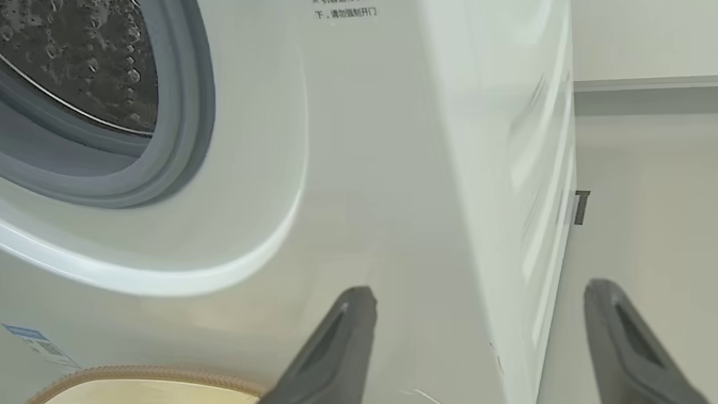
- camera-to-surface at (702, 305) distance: 0.518 meters
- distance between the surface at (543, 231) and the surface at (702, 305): 0.223 meters
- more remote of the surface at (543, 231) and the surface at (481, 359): The surface at (543, 231)
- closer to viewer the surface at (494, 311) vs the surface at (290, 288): The surface at (494, 311)
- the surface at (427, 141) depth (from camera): 0.258 meters
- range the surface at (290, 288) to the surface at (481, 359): 0.142 meters
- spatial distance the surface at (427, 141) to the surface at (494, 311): 0.132 meters
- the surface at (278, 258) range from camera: 0.372 meters
